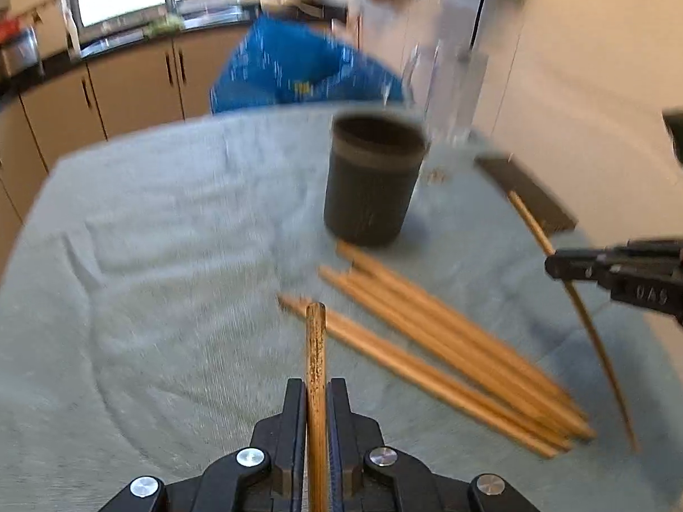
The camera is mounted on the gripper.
Width across the round dark cup, please. Round it.
I'd estimate 7 cm.
The round dark cup located at (x=379, y=152) is how far from the chopstick located at (x=522, y=430)? Round it.
roughly 23 cm
